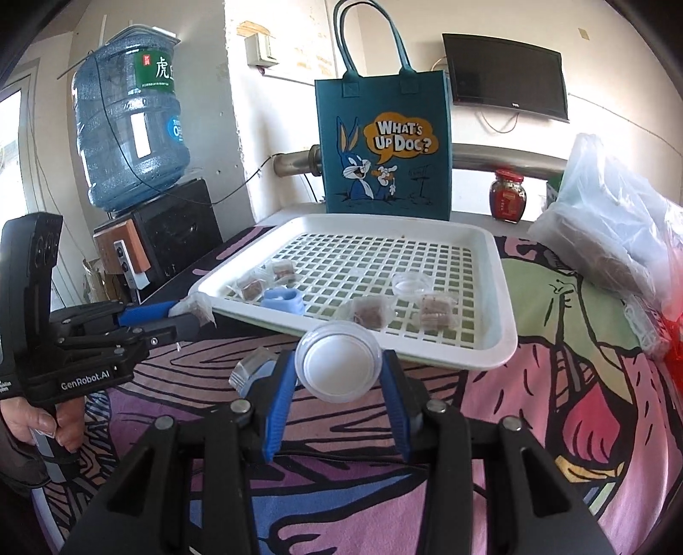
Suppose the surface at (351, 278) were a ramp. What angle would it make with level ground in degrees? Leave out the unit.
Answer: 1
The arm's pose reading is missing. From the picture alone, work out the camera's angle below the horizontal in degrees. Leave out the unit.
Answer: 31
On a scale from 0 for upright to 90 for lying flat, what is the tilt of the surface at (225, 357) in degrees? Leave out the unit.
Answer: 90
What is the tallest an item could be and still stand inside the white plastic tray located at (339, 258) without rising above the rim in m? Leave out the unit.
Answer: 0.028
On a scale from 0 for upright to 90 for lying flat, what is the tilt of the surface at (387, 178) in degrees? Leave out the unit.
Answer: 8
